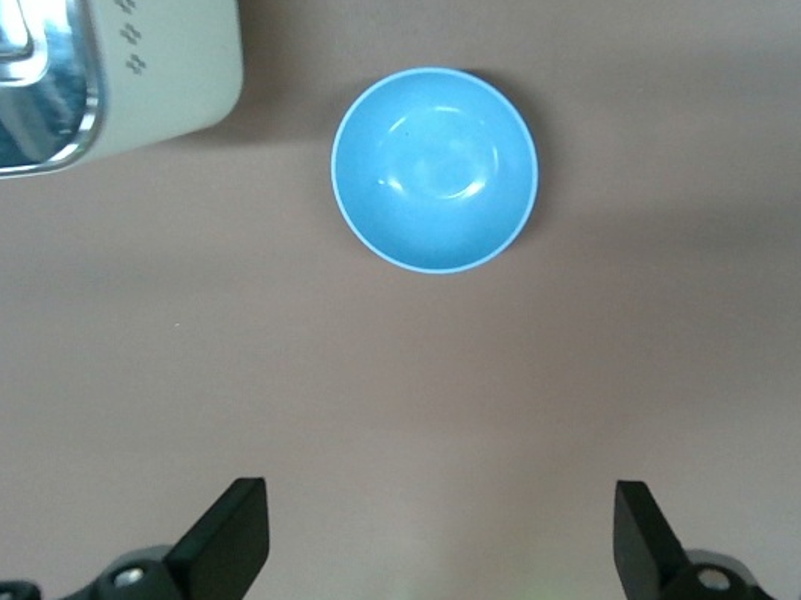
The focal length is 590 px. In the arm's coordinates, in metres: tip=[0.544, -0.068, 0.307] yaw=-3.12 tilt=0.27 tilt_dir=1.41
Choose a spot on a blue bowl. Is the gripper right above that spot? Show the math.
Blue bowl: at (433, 158)
Where the gripper would land: (479, 254)
Error right in the picture ~ -0.033 m
Error up in the picture ~ 0.060 m
Picture right, in the arm's axes = (cos(yaw), sin(yaw)) = (cos(-3.12), sin(-3.12)) = (-1.000, -0.022)
Picture up, in the arm's axes = (-sin(yaw), cos(yaw)) = (0.022, -1.000)
Move = error right * picture right + error up * picture up = -0.033 * (-1.000, -0.022) + 0.060 * (0.022, -1.000) = (0.034, -0.059) m
Target = tip + move = (0.544, -0.068) + (0.034, -0.059) = (0.578, -0.127) m
Length of the move = sqrt(0.034**2 + (-0.059)**2) = 0.068 m
Lined up (within 0.02 m)? 0.068 >= 0.02, so no
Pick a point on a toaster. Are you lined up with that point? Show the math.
Toaster: at (116, 52)
Where the gripper would land: (479, 254)
Error right in the picture ~ -0.153 m
Error up in the picture ~ 0.129 m
Picture right, in the arm's axes = (cos(yaw), sin(yaw)) = (cos(-3.12), sin(-3.12)) = (-1.000, -0.022)
Picture up, in the arm's axes = (-sin(yaw), cos(yaw)) = (0.022, -1.000)
Move = error right * picture right + error up * picture up = -0.153 * (-1.000, -0.022) + 0.129 * (0.022, -1.000) = (0.156, -0.126) m
Target = tip + move = (0.544, -0.068) + (0.156, -0.126) = (0.700, -0.194) m
Length of the move = sqrt(0.156**2 + (-0.126)**2) = 0.201 m
Lined up (within 0.02 m)? 0.201 >= 0.02, so no
